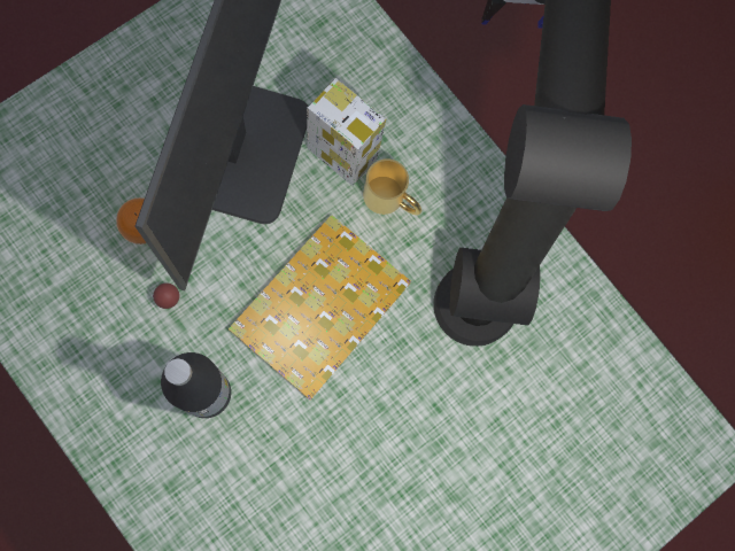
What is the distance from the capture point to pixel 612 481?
4.399 feet

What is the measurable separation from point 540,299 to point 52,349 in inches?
29.96

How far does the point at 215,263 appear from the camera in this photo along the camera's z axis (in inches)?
54.05

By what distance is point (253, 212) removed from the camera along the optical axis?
1.384 metres

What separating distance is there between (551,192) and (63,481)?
1.390 metres

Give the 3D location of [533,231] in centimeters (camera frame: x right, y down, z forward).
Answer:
(19.0, -5.1, 100.1)

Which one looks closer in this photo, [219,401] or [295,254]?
[219,401]

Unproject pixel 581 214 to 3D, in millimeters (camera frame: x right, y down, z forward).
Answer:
(510, -146, 2082)

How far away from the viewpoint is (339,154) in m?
1.331

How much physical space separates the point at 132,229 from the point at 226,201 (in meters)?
0.156

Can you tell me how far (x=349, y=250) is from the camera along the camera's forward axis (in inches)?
54.02

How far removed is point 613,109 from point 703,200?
0.308 meters

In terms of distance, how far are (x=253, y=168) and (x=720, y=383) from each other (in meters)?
1.244

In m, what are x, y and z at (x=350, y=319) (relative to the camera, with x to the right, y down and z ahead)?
(-0.026, 0.068, 1.348)

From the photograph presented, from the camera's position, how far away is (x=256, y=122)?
141.8cm

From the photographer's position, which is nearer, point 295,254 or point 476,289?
point 476,289

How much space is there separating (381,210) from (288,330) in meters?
0.240

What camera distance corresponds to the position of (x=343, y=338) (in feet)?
4.402

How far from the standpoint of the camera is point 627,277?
2.056 meters

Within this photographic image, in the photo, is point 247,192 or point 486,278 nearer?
point 486,278

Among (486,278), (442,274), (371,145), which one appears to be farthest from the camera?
(442,274)

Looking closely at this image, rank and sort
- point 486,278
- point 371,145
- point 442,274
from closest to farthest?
1. point 486,278
2. point 371,145
3. point 442,274

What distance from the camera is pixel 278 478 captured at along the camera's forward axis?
1.309 metres
